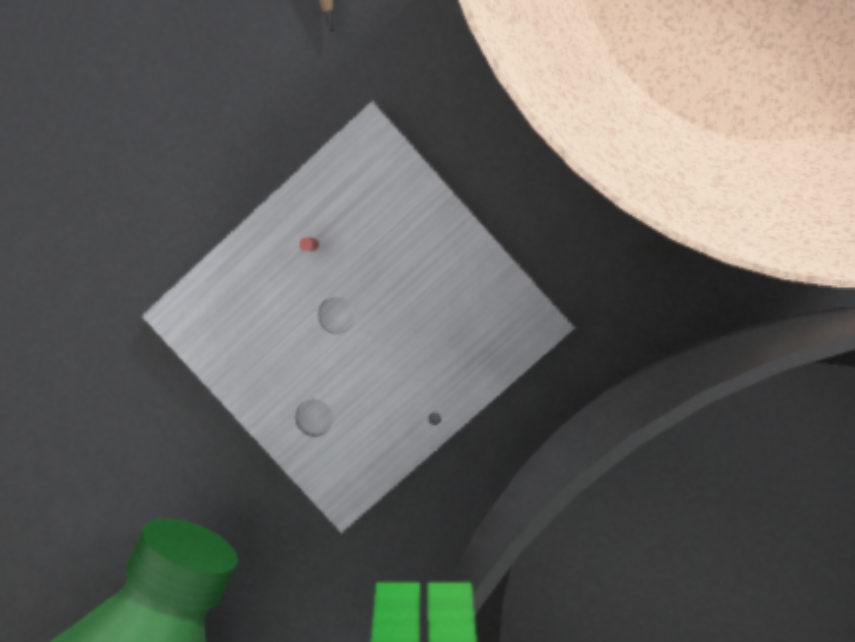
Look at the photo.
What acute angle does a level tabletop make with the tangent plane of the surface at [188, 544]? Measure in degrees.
90°
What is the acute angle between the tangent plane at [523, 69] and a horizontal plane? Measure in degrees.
67°
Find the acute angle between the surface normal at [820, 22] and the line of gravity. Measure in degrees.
0°
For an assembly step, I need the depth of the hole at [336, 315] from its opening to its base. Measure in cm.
0.4 centimetres
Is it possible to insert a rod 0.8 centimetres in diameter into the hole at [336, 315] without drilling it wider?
Yes
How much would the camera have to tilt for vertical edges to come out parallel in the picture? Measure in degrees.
83°
